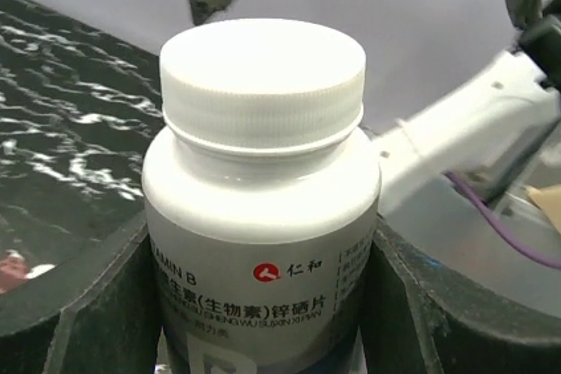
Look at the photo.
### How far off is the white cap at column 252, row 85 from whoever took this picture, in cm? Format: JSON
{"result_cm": 8.4}

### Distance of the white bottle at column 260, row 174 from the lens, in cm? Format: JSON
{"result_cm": 9.2}

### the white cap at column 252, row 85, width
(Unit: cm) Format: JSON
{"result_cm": 3.5}

